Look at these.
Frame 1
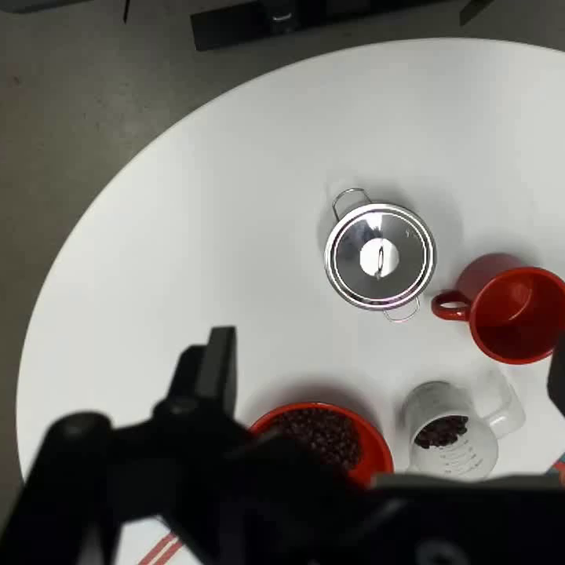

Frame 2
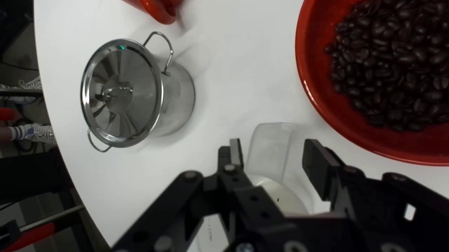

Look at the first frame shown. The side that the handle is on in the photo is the right.
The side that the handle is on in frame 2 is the left.
